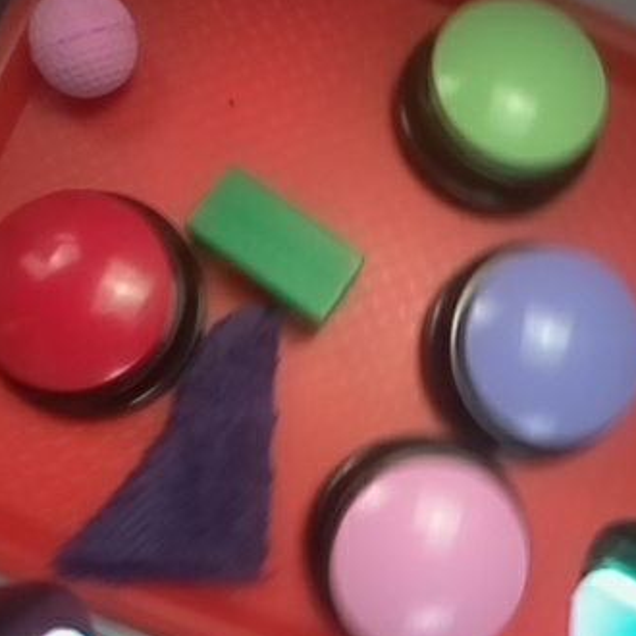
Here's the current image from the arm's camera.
To swap the places of the green button at pixel (519, 81) and the green block at pixel (245, 222), which way in the image must the green block at pixel (245, 222) move, right or left?
Options: left | right
Answer:
right
Reading the photo as a north-up map, which of the green button at pixel (519, 81) or the green block at pixel (245, 222) would you reach first when walking in from its southern edge?
Options: the green block | the green button
Answer:
the green block
Which would a vertical shutter slit moving right-to-left across the frame expose first, the red button at pixel (74, 280) or the green button at pixel (519, 81)?
Options: the red button | the green button
Answer:
the green button
